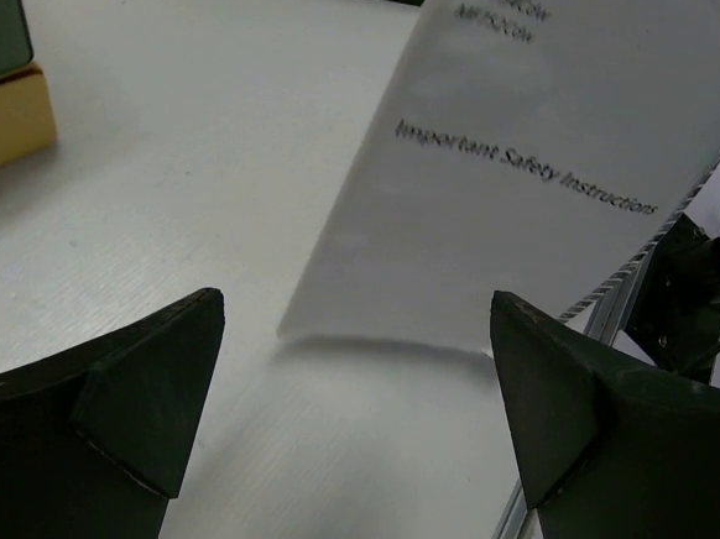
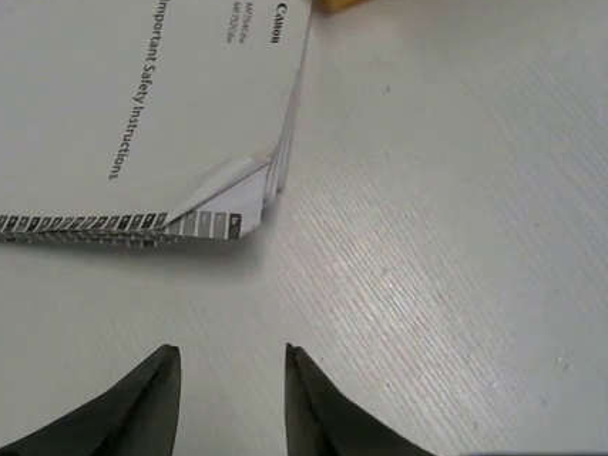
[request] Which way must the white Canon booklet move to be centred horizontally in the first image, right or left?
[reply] left
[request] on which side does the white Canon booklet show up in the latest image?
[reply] left
